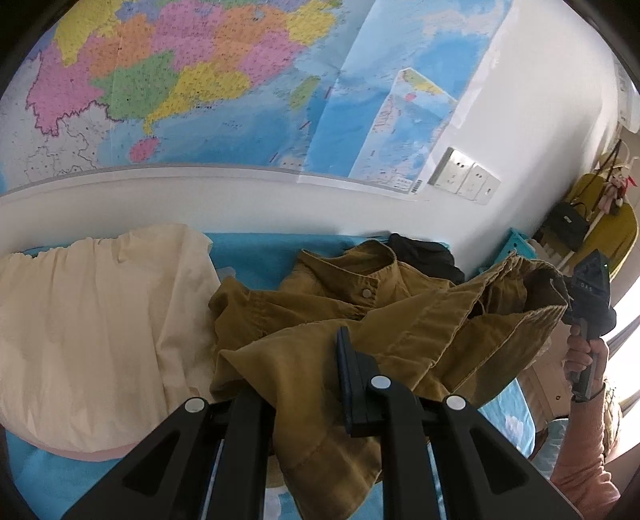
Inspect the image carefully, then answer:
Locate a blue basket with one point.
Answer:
[516, 248]

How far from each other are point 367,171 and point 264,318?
25.8 cm

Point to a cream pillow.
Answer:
[92,327]

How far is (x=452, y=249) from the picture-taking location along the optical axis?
0.637 metres

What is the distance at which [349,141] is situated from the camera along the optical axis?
293 mm

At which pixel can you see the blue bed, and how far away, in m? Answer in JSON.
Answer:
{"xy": [256, 256], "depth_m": 0.368}

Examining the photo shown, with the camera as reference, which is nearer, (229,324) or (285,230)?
(229,324)

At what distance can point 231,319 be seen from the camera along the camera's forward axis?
0.208 metres

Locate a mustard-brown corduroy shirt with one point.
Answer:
(400,320)

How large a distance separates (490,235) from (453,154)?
1.484ft

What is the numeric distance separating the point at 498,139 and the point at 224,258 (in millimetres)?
570

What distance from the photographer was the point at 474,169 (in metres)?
0.402

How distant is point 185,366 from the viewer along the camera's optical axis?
17.4 centimetres

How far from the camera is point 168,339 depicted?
6.83 inches

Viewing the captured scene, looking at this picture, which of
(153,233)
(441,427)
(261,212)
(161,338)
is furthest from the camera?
(261,212)

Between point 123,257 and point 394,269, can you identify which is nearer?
point 123,257

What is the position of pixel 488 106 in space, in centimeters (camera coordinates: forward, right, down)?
(28.6, 29.9, -30.1)

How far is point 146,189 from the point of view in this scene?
23.9 cm

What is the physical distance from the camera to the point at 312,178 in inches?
12.74

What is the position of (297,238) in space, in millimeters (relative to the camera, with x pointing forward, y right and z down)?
(399, -37, -60)

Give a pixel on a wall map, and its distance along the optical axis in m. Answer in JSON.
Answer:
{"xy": [199, 80], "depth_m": 0.172}

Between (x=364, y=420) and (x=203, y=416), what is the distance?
0.050 metres
